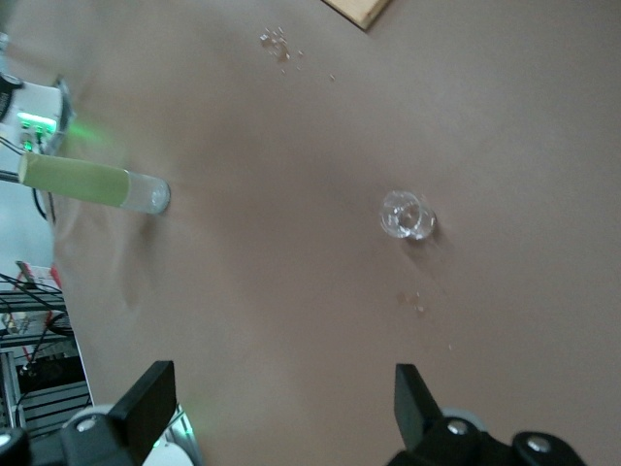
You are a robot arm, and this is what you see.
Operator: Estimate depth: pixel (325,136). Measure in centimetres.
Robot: 53.9
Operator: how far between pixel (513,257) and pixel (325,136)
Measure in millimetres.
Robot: 294
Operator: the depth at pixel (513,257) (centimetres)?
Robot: 38.8
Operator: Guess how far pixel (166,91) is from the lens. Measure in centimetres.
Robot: 77.8
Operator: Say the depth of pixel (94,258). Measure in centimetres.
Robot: 87.1
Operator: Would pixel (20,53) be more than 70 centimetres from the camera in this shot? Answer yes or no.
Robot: Yes
